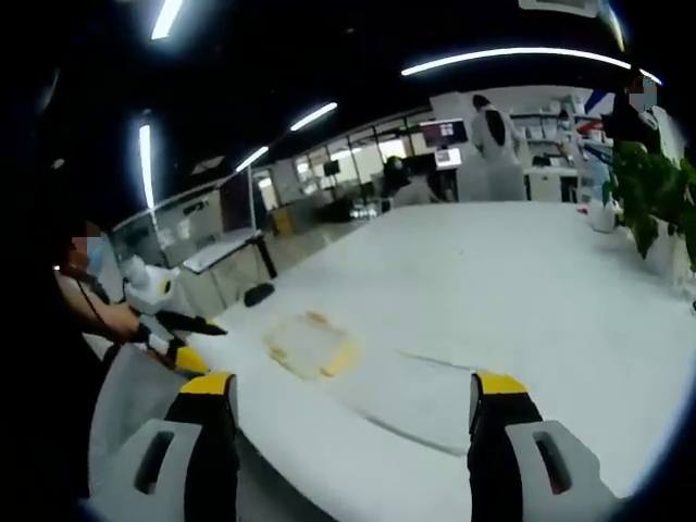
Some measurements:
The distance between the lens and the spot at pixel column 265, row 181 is 16.4 feet.
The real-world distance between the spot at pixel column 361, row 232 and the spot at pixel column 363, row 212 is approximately 13.7 feet.
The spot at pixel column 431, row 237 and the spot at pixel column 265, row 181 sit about 17.3 feet from each other.
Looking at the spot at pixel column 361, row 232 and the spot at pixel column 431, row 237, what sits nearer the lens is the spot at pixel column 431, row 237.
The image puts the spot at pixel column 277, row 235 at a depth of 16.3 feet.
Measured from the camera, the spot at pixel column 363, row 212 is 16.5 feet away.
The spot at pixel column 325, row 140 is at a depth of 16.3 feet.
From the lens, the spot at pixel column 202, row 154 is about 12.3 feet away.
